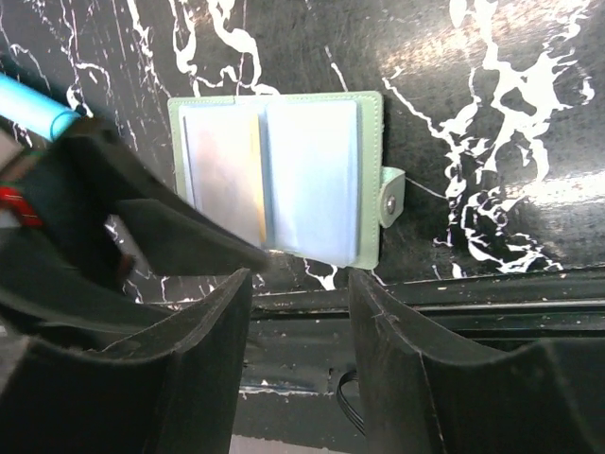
Query: Align with the grey-green bifold card holder at (285,169): left or right?
Result: left
Query: Left or right: which way must the jaws travel to line up with the blue cylinder at (24,106)?
Result: left
Query: What's the remaining forward stroke to the blue cylinder at (24,106)?
Result: approximately 19.1 centimeters
Query: Tell me whether the jaws would still fall short of the grey-green bifold card holder at (285,169) once pushed 20 centimeters along their axis. Yes or no?
Result: no
